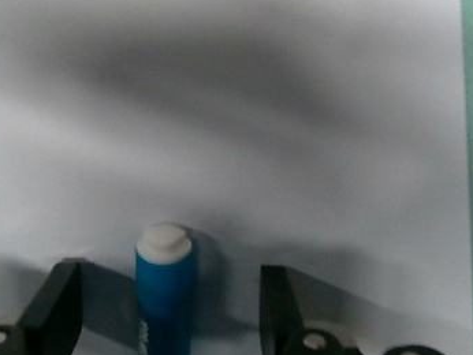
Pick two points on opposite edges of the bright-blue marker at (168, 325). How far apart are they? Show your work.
True size ≈ 1.6 cm
Endpoints: (138, 324), (193, 327)
Apparent size = √((193 − 138)² + (327 − 324)²) = 55 px
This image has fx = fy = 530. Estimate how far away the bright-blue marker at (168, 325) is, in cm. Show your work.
Depth = focal length × true size / apparent size = 530 × 1.6 / 55 = 15.4 cm
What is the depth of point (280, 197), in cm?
15.0
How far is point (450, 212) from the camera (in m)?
0.15
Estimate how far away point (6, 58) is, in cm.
14.5
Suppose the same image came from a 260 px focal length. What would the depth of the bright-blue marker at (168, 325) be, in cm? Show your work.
Depth = focal length × true size / apparent size = 260 × 1.6 / 55 = 7.6 cm
